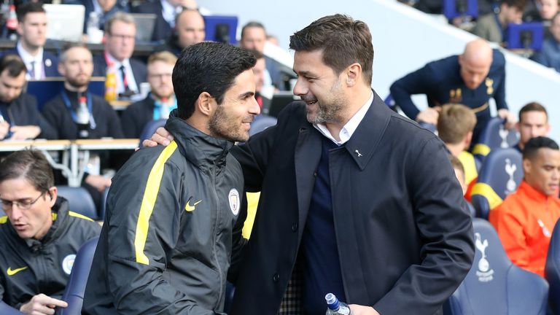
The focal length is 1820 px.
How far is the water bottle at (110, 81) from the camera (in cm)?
1643.7
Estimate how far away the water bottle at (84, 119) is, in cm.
1413.3
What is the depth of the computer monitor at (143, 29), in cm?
1984.4
